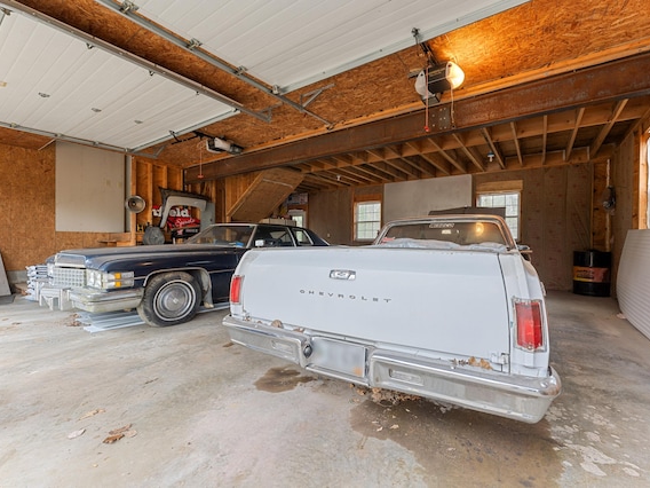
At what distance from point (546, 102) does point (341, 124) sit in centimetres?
309

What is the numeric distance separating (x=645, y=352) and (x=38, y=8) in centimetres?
694

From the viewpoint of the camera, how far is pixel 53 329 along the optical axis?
3.98 meters

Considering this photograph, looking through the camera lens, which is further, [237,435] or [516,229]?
[516,229]

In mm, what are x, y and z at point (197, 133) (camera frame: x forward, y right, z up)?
(6097, -2533, 2207)

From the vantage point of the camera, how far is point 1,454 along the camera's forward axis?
1.71m

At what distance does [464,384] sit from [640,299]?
4.57m

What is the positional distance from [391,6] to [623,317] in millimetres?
5582

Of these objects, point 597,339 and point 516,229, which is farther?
point 516,229

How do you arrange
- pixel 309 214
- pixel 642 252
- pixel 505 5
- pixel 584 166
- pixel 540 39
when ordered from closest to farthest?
pixel 505 5, pixel 540 39, pixel 642 252, pixel 584 166, pixel 309 214

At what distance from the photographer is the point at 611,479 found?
1429 mm

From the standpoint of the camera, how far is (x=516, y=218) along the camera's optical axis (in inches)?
318

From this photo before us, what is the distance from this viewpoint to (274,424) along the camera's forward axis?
1.93m

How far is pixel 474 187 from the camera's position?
8.56 metres

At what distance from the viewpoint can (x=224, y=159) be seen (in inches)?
307

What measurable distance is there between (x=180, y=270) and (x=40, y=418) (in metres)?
2.30

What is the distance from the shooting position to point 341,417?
1.99 metres

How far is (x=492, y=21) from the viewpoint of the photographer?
9.14ft

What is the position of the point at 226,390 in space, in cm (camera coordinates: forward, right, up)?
(239, -77, -115)

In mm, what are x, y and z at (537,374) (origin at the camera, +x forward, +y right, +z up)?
(1372, 1003, -612)

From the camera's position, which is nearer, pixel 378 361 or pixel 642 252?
pixel 378 361

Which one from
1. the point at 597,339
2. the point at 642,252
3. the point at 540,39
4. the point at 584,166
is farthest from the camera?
the point at 584,166

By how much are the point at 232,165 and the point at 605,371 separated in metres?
7.63
